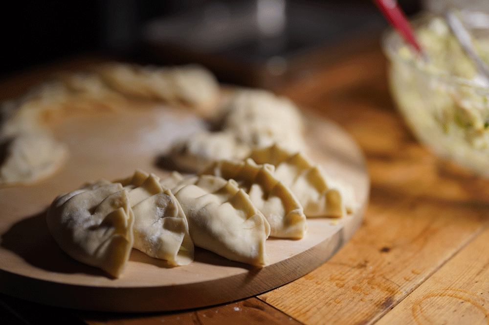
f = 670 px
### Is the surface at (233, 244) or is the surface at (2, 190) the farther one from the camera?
The surface at (2, 190)

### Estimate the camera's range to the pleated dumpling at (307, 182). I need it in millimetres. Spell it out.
Five hundred three millimetres

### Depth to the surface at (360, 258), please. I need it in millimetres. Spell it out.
Four hundred eighty-six millimetres

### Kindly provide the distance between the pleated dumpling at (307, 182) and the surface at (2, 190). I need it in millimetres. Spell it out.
Two hundred forty-two millimetres

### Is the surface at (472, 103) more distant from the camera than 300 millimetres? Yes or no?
Yes

